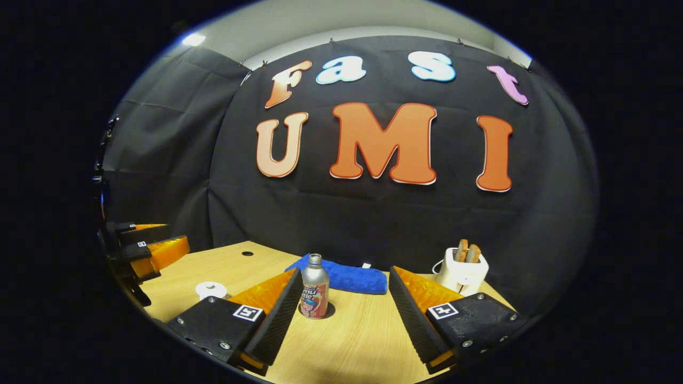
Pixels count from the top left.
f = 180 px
- i need the depth for the blue cloth near <347, 277>
Report lengths in centimeters.
- 47.2 centimeters
- What is the distance between the camera and the point at <390, 257> (centimeters)?
- 55.1 centimeters
- Measure the straight-line distance from the blue cloth near <347, 277> to the bottle near <314, 288>. Report lengths in centimeters.
- 22.0 centimeters
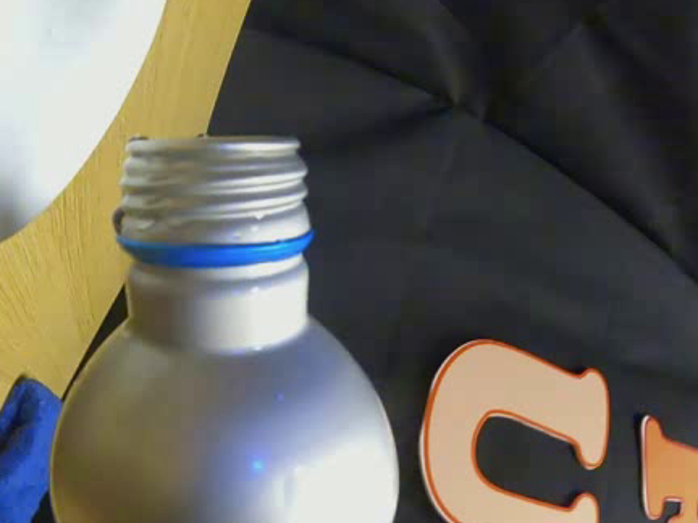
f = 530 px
- i need the depth for the bottle near <228, 452>
Report lengths in centimeters.
- 6.7 centimeters
- What is the distance between the camera and the point at <372, 357> (centimeters)?
- 55.9 centimeters
- Measure the straight-line distance from the bottle near <228, 452> to the point at <579, 475>. Report lengths in centimeters.
- 65.3 centimeters
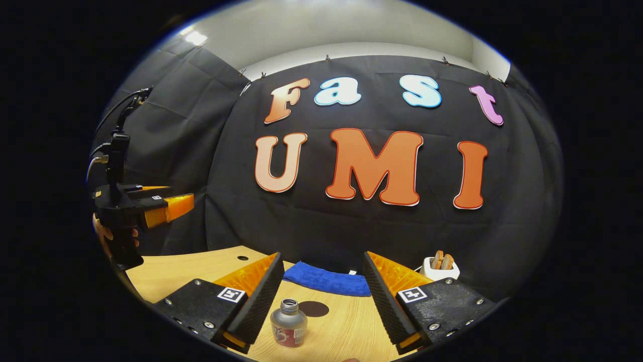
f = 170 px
- i need the depth for the folded blue cloth near <327, 279>
Report lengths in centimeters.
- 49.1 centimeters
- What is the distance between the camera and the white toaster near <441, 267> (centimeters)?
- 33.9 centimeters
- Measure the straight-line distance from the point at <400, 184> to the folded blue cloth near <327, 279>. Report lengths in centimeters.
- 46.8 centimeters
